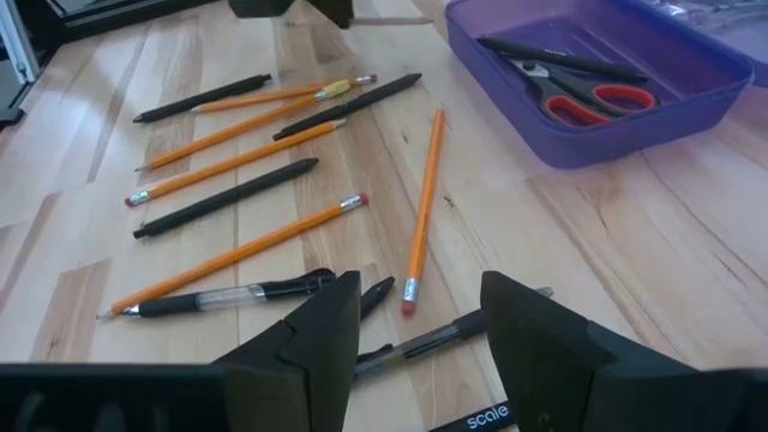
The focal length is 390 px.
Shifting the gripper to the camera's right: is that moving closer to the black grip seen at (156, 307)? No
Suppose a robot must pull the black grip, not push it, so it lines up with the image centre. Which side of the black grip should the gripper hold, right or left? Right
